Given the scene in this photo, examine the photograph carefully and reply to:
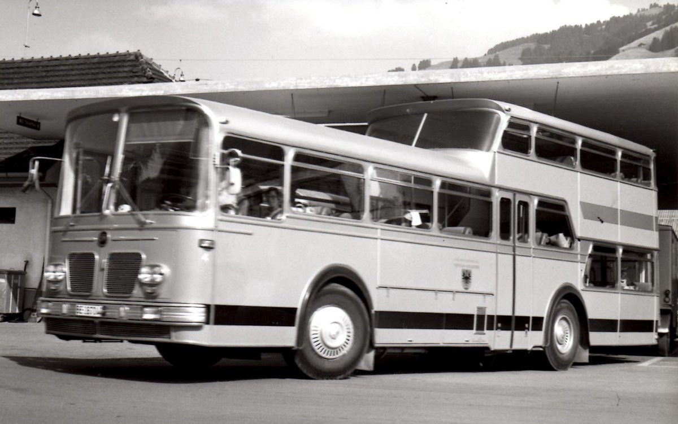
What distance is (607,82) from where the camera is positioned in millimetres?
17969

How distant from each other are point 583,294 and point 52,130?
48.6 ft

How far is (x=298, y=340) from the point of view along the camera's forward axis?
10.3 meters

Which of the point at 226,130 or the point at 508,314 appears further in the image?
the point at 508,314

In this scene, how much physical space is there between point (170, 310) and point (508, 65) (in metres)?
10.3

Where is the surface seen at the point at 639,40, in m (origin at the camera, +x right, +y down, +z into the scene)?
(6.48, -3.69, 21.17)

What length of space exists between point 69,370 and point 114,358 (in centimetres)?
266

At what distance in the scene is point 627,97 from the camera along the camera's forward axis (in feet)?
62.5

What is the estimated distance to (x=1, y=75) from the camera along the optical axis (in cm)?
2844

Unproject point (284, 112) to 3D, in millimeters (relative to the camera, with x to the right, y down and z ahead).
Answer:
(-1235, -2265, 22250)

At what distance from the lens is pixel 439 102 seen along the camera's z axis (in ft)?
46.4

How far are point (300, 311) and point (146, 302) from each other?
66.9 inches

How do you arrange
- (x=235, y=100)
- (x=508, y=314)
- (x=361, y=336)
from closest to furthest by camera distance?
(x=361, y=336)
(x=508, y=314)
(x=235, y=100)

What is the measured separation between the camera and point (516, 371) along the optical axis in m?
14.1

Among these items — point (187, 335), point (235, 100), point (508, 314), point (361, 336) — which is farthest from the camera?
point (235, 100)

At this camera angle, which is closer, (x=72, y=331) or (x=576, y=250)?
(x=72, y=331)

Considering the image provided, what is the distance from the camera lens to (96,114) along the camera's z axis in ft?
34.5

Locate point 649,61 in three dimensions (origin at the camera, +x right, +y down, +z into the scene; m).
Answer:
(5.35, -2.60, 16.94)

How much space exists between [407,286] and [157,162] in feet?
11.9

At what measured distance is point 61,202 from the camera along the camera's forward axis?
10.7m

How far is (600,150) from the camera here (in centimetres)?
1562

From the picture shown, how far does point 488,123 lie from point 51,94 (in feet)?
35.8
